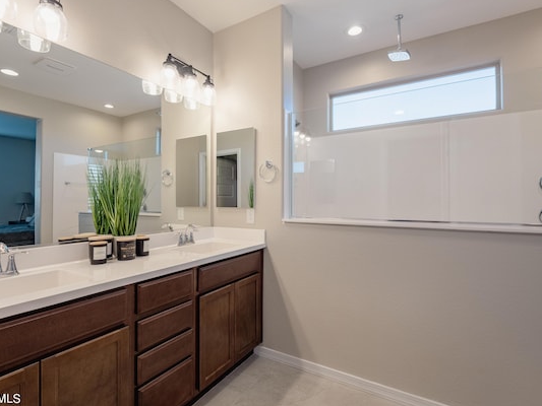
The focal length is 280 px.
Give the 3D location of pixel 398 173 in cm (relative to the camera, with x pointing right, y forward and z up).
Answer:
(105, 231, 25)

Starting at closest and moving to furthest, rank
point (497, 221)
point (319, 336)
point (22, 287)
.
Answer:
point (22, 287) → point (497, 221) → point (319, 336)

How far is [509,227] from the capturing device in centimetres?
152

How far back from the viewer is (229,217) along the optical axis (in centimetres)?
247

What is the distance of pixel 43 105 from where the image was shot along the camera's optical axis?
1.53 meters

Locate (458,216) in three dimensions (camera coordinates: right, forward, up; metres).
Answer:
(1.38, 2.05, -0.10)

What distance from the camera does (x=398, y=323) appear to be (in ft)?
5.84

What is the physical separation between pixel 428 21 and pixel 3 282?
3.44m

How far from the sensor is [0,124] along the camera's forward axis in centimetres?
139

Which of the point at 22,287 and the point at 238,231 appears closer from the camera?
the point at 22,287

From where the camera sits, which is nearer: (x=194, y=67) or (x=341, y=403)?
(x=341, y=403)

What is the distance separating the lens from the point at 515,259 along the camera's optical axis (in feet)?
4.88

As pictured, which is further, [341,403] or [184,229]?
[184,229]

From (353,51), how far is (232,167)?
1859 millimetres

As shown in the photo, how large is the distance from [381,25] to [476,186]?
5.32 ft

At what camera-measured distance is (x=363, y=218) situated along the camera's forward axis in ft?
6.91

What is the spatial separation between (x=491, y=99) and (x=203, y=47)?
7.99 ft

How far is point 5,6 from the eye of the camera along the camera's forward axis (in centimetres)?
130

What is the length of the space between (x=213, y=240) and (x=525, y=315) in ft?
6.88

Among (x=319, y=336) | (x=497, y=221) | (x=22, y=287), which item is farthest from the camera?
(x=319, y=336)

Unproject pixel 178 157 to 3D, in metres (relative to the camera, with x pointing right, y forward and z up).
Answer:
(-0.77, 2.33, 0.38)

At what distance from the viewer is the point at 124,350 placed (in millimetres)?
1238

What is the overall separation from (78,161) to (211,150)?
1112 millimetres
